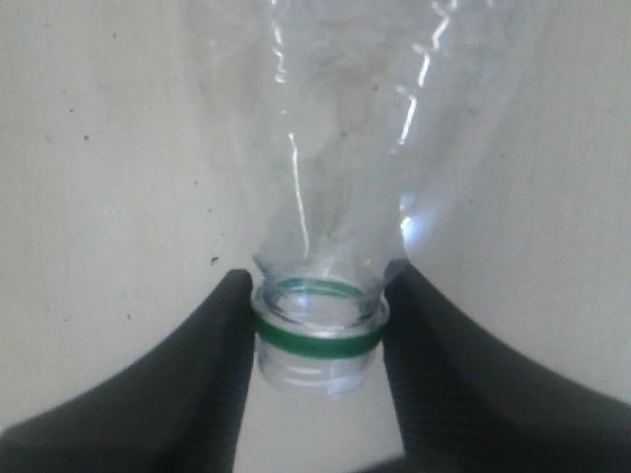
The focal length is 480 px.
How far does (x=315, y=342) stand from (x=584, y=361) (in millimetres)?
73

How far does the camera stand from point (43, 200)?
0.166 meters

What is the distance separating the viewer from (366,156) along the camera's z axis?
0.434 feet

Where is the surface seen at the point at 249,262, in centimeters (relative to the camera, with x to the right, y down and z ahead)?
(-2.0, 1.5, 14.9)

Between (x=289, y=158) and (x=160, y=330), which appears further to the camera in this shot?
(x=160, y=330)

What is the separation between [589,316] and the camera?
4.94 inches

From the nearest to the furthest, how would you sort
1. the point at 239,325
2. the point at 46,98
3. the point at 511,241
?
the point at 239,325, the point at 511,241, the point at 46,98

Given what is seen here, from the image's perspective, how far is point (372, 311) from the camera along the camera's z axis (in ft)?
0.382

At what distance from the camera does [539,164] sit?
121 mm

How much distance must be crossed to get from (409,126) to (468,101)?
0.016 meters

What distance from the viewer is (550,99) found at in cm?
11.7

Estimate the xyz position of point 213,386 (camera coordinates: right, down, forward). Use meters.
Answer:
(-0.016, 0.028, 0.079)

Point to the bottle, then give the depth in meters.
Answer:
(335, 147), 0.134 meters

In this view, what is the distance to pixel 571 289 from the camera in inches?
4.93

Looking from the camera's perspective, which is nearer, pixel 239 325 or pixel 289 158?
pixel 239 325

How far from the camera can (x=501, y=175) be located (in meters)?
0.124

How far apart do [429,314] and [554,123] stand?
2.31 inches

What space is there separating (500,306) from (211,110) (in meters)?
0.098
